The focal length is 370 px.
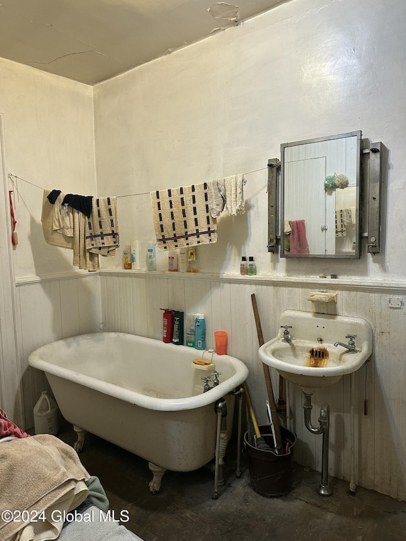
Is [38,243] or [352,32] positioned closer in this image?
[352,32]

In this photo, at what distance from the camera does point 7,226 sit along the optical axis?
8.08ft

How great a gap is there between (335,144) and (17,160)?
207 centimetres

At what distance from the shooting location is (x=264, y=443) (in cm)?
200

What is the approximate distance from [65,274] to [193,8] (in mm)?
1960

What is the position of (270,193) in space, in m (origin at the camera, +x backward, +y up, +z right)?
(-2.10, 0.44, 0.39)

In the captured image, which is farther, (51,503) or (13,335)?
(13,335)

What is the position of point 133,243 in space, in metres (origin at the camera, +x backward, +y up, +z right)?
(-2.86, 0.21, -0.54)

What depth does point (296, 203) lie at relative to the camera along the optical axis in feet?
6.65

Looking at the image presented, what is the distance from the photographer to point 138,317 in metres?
2.85

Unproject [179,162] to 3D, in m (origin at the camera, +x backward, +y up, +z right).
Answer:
(-2.54, 0.75, -0.16)

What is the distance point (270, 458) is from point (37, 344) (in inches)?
70.0

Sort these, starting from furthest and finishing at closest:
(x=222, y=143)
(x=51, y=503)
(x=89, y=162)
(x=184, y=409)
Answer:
(x=89, y=162)
(x=222, y=143)
(x=184, y=409)
(x=51, y=503)

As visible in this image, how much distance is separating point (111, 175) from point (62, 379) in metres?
1.60

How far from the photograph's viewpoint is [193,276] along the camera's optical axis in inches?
97.8

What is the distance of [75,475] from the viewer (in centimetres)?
113

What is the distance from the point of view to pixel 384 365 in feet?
6.09

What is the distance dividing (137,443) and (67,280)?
1423 millimetres

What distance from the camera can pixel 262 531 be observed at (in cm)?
168

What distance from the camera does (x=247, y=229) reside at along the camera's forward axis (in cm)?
225

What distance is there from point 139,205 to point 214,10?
4.39ft

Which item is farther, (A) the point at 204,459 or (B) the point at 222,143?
(B) the point at 222,143

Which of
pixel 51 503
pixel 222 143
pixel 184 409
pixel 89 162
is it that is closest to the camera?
pixel 51 503
